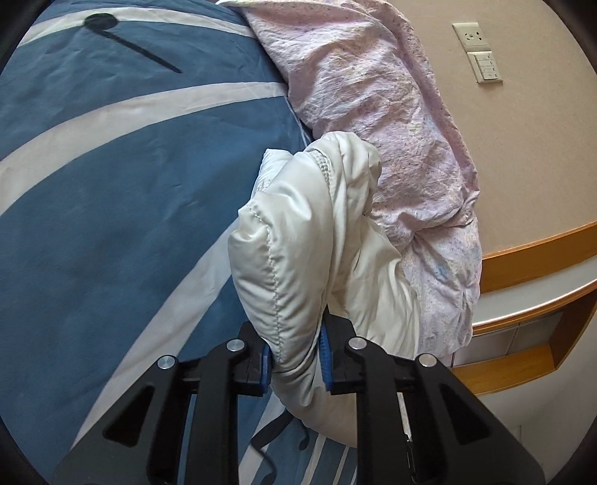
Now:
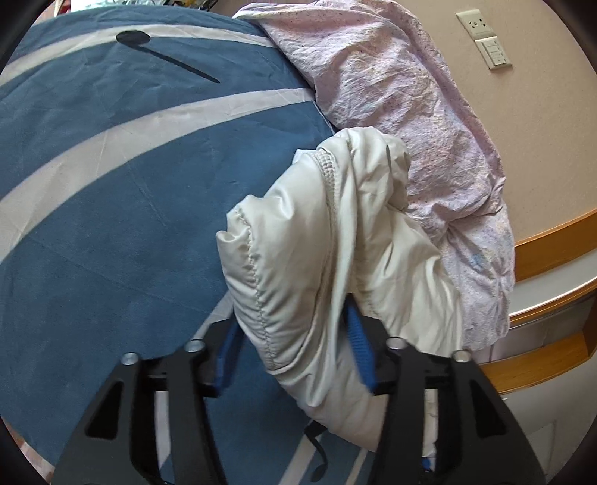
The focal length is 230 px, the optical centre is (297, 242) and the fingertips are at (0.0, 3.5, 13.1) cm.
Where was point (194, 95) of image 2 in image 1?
[150, 86]
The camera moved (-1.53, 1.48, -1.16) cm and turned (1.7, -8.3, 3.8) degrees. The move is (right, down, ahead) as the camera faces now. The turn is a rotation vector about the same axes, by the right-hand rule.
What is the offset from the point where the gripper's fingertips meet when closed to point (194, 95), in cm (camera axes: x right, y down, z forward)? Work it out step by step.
Same point in image 1: (150, 86)
Lens distortion: too large to triangulate
Depth by eye ≈ 14.8 cm
Right of the camera ≈ -8.6 cm
Down from the camera ≈ -12.3 cm
From the fingertips = (right, down, depth) − fingertips = (-8.6, -12.3, 14.8) − (0.0, 3.5, 13.1) = (-8.6, -15.8, 1.7) cm
Between the fingers? no
